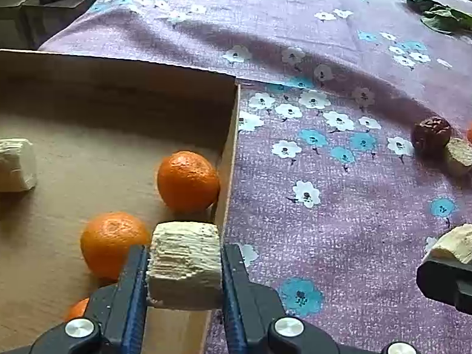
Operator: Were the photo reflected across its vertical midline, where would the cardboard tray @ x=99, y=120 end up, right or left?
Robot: right
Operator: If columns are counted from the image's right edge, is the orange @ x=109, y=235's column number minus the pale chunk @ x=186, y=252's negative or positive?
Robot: positive
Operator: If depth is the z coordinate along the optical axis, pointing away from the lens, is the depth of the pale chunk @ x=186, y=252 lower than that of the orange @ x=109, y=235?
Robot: yes
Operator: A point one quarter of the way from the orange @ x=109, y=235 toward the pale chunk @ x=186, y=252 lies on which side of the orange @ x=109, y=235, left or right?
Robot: right
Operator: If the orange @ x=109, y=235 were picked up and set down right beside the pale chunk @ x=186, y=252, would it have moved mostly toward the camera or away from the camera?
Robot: toward the camera
